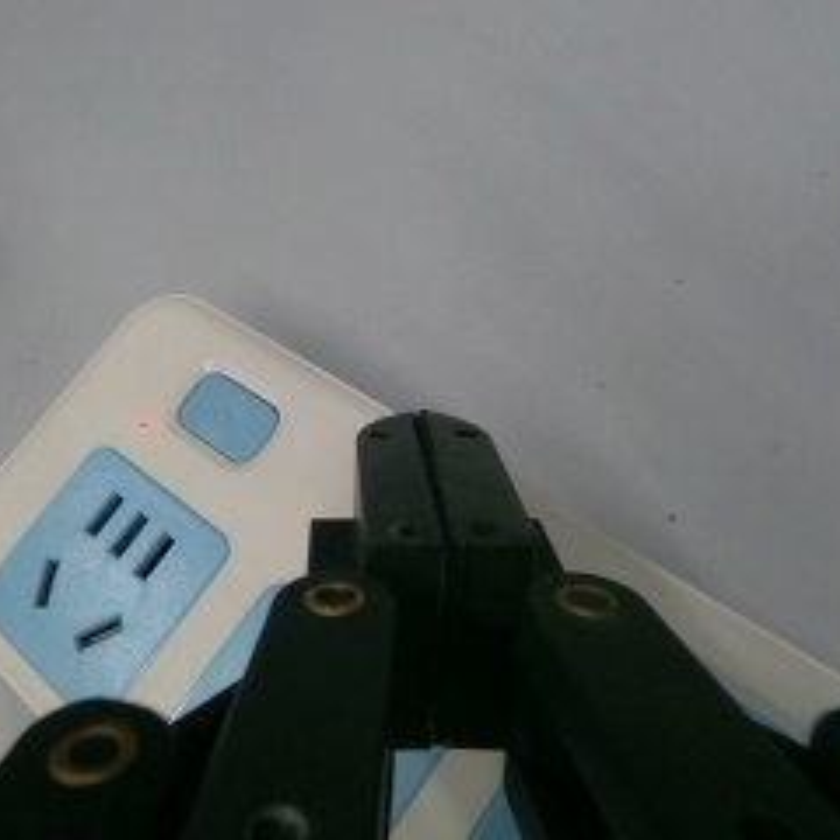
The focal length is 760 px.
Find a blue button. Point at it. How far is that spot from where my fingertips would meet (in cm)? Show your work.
Where the fingertips would meet: pixel (398, 464), depth ≈ 11.2 cm
Blue button: pixel (229, 418), depth ≈ 12.8 cm
Ahead = object depth - fingertip depth = 12.8 - 11.2 = 1.6 cm
Right of the fingertips ≈ -2.7 cm
Down from the fingertips ≈ -0.7 cm
Distance = √(ahead² + right² + down²) = √(1.6² + (-2.7)² + (-0.7)²) = 3.2 cm
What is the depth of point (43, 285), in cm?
19.4
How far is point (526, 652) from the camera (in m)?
0.068
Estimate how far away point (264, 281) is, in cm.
17.5
